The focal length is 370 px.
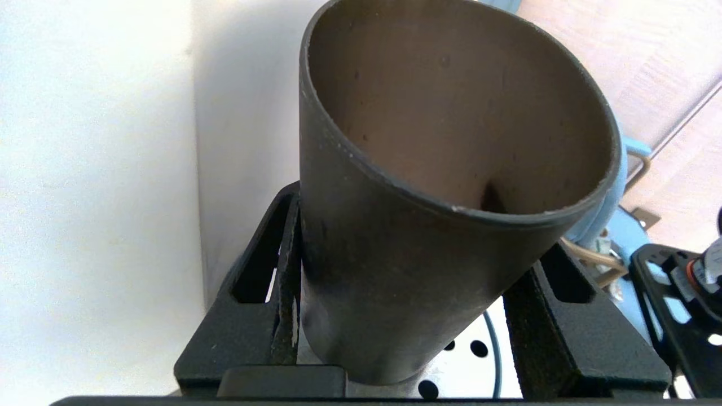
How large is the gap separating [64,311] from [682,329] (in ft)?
1.63

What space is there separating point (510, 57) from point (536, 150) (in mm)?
36

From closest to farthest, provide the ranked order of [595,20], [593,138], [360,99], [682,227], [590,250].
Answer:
[593,138]
[360,99]
[590,250]
[595,20]
[682,227]

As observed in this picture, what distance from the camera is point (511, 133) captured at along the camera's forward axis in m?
0.15

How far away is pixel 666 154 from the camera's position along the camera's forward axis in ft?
3.33

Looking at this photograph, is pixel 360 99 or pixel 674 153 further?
pixel 674 153

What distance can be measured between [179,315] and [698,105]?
1.26 meters

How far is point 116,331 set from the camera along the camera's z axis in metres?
0.12

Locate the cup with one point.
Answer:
[450, 197]

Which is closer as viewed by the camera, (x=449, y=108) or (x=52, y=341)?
(x=52, y=341)

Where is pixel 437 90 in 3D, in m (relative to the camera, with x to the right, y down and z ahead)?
(0.034, -0.050, 0.161)

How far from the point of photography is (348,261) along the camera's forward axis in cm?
11.0

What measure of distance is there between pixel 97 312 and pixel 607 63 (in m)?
1.17

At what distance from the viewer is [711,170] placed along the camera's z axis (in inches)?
39.36

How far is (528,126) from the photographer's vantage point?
0.461 ft

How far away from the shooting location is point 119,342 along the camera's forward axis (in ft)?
0.41

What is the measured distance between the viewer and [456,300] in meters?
0.11

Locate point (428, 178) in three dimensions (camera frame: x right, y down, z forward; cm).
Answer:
(3.5, -1.3, 18.9)
